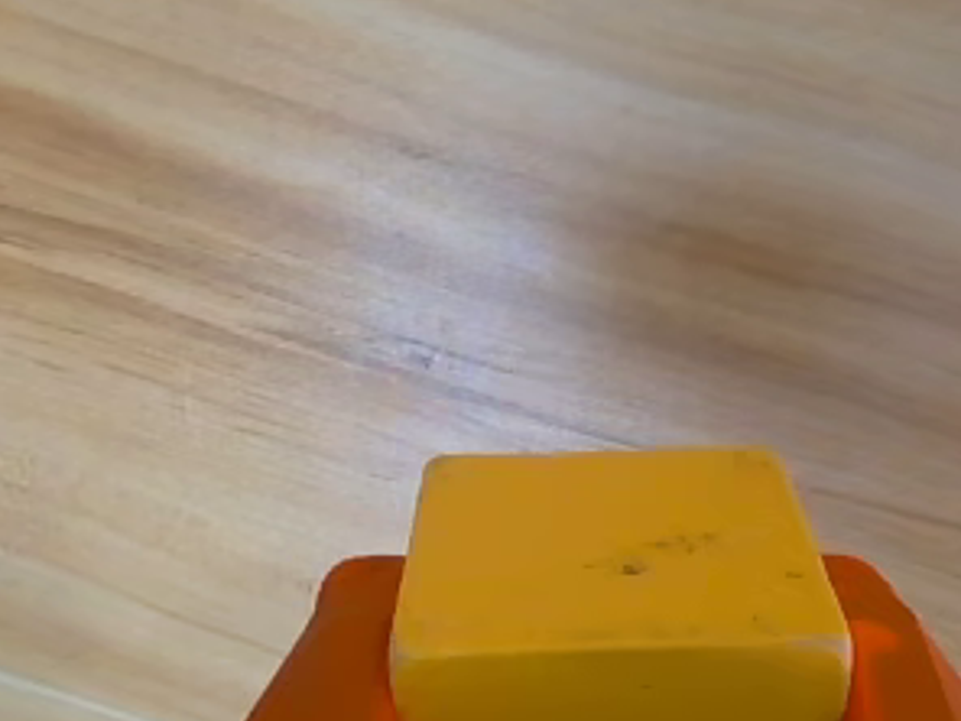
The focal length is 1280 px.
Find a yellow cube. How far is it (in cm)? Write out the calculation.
Pixel: (621, 631)
Endpoints: (394, 683), (845, 683)
Size in pixels = 845 - 394 = 451 px
True size ≈ 4.1 cm
Distance = focal length * true size / size in pixels = 1280 * 4.1 / 451 = 11.6 cm
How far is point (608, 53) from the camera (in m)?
0.23
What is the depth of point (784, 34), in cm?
22.3
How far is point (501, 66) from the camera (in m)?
0.23
